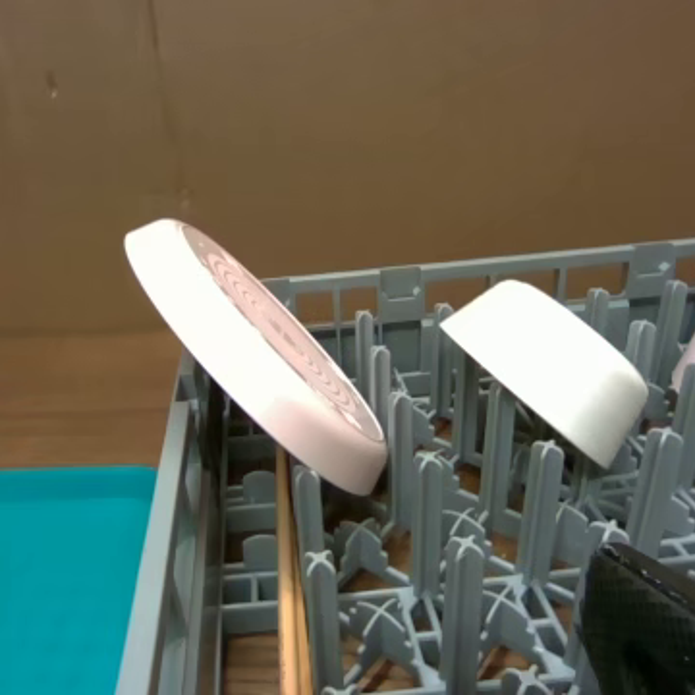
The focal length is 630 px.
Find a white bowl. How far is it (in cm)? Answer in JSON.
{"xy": [240, 331], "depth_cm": 25.1}
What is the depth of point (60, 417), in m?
0.51
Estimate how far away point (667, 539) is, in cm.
31.2
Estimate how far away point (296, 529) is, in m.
0.28
